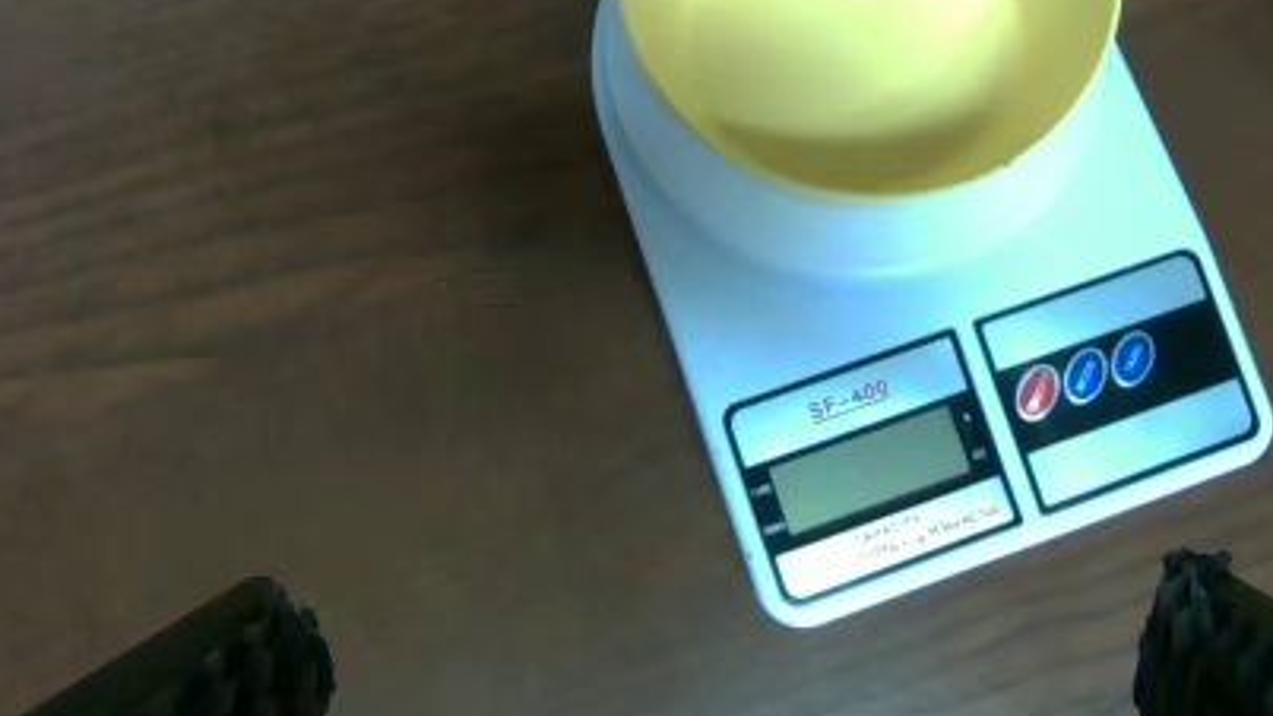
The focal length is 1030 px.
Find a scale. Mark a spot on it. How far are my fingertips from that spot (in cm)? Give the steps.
Where the fingertips would meet: pixel (723, 636), depth ≈ 9.5 cm
Scale: pixel (967, 359), depth ≈ 28.2 cm
Forward = object depth − fingertip depth = 28.2 − 9.5 = 18.7 cm
Right of the fingertips ≈ 6.5 cm
Down from the fingertips ≈ -1.0 cm
Total distance = √(forward² + right² + down²) = √(18.7² + 6.5² + (-1.0)²) = 19.8 cm
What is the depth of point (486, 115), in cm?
31.7
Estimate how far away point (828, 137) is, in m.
0.277
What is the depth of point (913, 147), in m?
0.275
